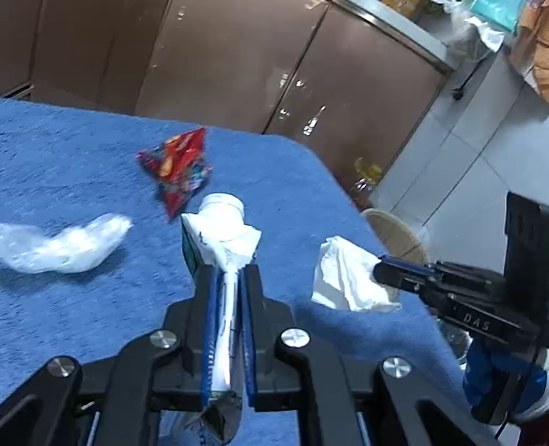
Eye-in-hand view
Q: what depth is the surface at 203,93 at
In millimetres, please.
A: 1017 millimetres
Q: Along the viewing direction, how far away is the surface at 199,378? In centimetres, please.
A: 6.7 centimetres
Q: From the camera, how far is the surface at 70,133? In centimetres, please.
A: 32.1 centimetres
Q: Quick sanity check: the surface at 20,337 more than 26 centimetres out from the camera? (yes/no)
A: No
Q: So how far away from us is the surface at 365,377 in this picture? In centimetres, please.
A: 7.1 centimetres
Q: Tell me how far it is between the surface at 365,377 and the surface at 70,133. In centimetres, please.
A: 38.2 centimetres
